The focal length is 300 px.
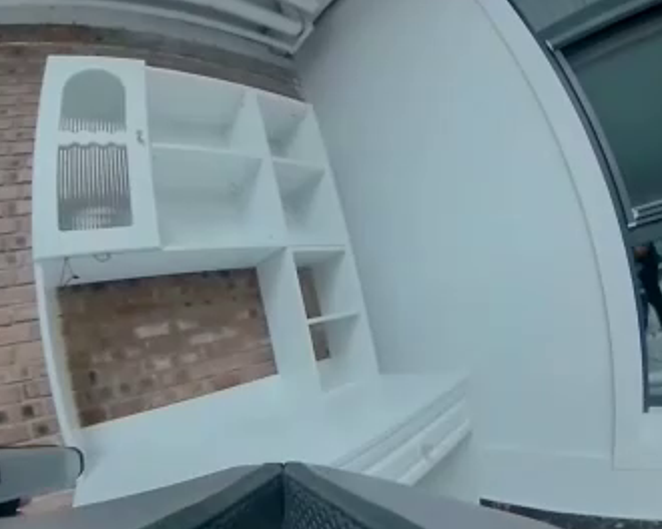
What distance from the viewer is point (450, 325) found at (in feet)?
3.721

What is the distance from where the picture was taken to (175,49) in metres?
1.237

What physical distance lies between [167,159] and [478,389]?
133.5 centimetres

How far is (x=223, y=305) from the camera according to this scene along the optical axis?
105.9 cm

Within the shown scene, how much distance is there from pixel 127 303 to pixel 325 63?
1.556 meters

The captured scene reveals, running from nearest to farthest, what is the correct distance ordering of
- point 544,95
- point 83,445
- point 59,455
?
point 59,455, point 83,445, point 544,95

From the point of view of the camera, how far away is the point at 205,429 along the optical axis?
0.675 m

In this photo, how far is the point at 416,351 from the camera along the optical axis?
4.041 feet

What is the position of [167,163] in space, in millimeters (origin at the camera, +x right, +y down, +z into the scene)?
(-490, -325, 842)

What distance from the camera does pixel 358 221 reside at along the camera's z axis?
143.2cm

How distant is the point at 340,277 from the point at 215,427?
0.692 metres

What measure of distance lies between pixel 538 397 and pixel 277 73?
6.599 ft

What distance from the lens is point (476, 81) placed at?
1.042 metres

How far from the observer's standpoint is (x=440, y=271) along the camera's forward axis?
1.167 meters

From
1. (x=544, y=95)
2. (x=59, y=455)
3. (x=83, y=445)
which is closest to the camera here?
(x=59, y=455)

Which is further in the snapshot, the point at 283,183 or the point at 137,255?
the point at 283,183

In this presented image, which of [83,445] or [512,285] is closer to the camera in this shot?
[83,445]

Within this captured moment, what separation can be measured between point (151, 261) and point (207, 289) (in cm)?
31.4

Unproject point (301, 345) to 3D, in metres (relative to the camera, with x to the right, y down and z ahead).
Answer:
(-0.090, 0.256, 0.927)

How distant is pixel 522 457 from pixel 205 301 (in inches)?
51.70

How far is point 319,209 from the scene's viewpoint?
3.955ft

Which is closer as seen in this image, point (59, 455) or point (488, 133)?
point (59, 455)

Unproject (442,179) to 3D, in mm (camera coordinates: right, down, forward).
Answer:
(431, -335, 1158)
